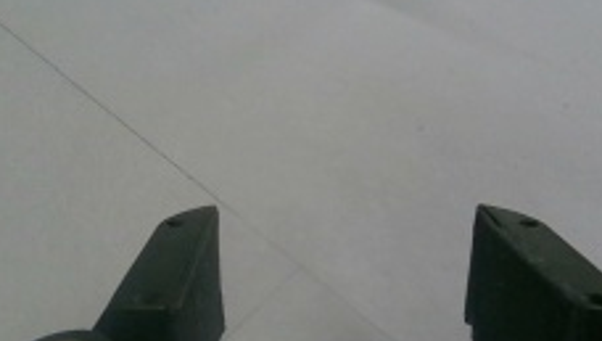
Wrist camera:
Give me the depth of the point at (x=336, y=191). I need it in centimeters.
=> 17.4 centimeters
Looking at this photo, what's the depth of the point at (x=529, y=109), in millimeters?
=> 186 millimeters
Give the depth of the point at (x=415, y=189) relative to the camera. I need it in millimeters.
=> 171 millimeters
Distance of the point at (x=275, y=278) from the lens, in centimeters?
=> 15.8 centimeters
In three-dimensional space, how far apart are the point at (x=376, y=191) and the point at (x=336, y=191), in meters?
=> 0.012 meters
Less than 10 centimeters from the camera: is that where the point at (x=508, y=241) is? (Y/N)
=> Y
